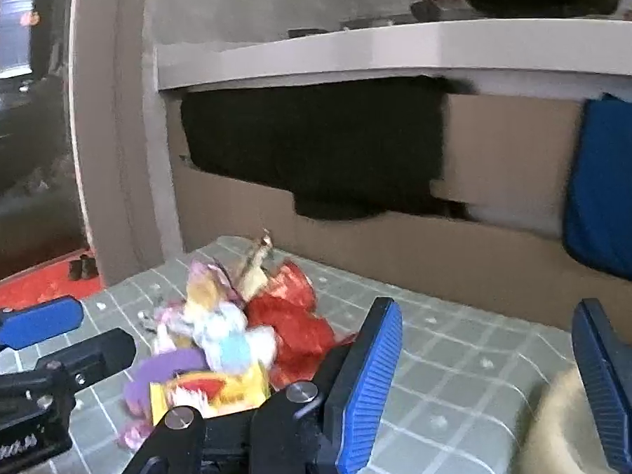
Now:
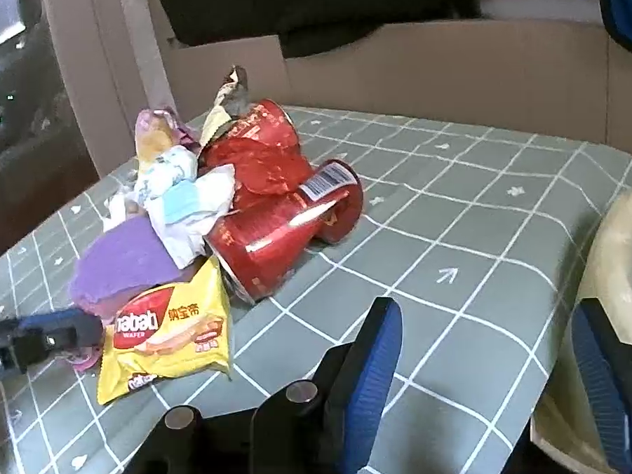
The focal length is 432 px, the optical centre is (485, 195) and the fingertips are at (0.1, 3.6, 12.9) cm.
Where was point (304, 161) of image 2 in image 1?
[324, 322]
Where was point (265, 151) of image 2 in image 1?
[293, 310]
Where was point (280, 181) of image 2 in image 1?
[314, 343]
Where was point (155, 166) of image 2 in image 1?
[212, 316]
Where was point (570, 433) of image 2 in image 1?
out of view
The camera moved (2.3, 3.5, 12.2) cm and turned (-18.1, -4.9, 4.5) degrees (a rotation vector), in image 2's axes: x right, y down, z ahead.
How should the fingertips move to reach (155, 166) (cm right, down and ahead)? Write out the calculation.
Match in image 1: (212, 316)
Lens distortion: too large to triangulate
Depth ~ 23.9 cm
Right of the camera ~ -23.4 cm
Down from the camera ~ -2.0 cm
From the fingertips = (right, down, depth) - fingertips = (-23.4, -2.0, 23.9) - (0.1, 3.6, 12.9) = (-23.5, -5.6, 11.0) cm
Between the fingers? no
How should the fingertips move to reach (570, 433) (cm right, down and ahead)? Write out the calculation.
Match in image 1: out of view, so can't triangulate
Depth ~ 20.6 cm
Right of the camera ~ 4.6 cm
Down from the camera ~ 13.0 cm
From the fingertips = (right, down, depth) - fingertips = (4.6, 13.0, 20.6) - (0.1, 3.6, 12.9) = (4.5, 9.4, 7.7) cm
Between the fingers? no
